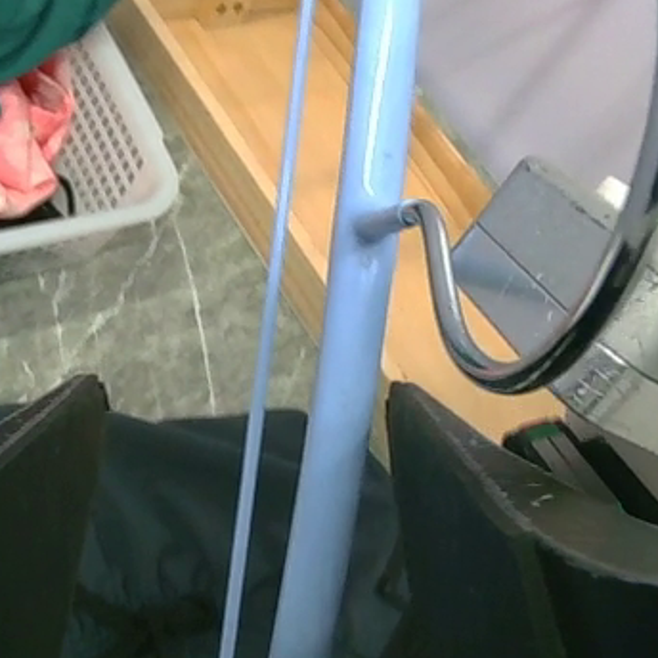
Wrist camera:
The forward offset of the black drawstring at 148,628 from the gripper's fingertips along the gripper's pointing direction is 0.038 metres.
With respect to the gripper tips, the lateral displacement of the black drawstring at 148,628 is 0.062 metres to the left.
